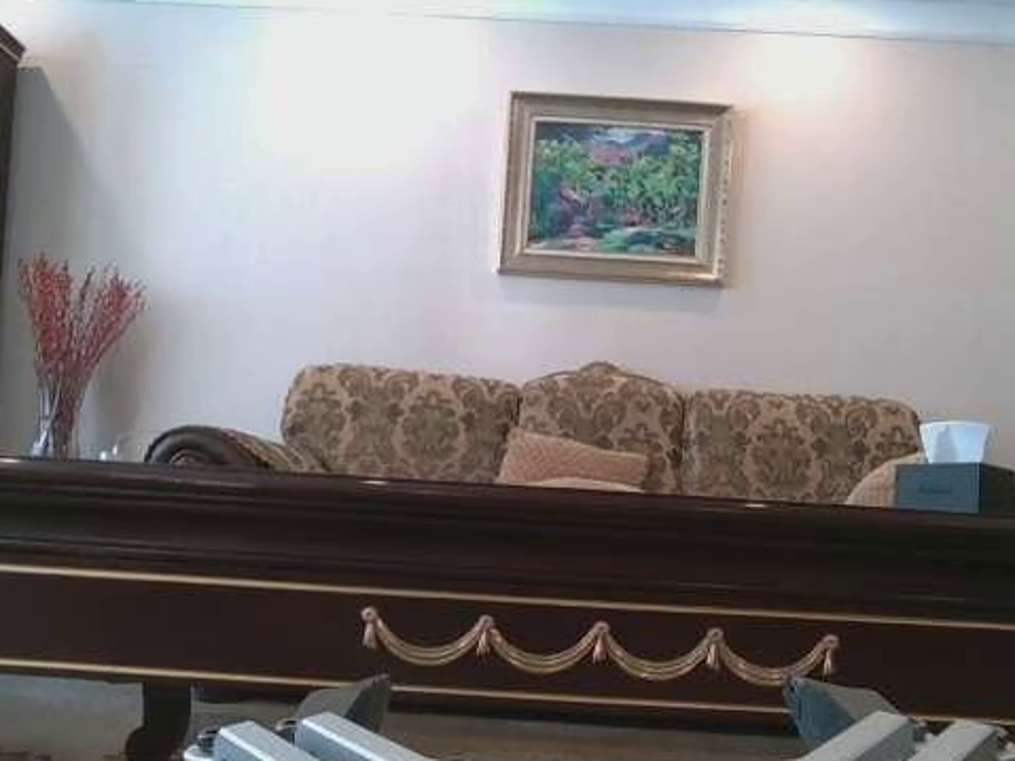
[request] Any idea how wide the framed painting is (m)?
[reply] About 0.79 m.
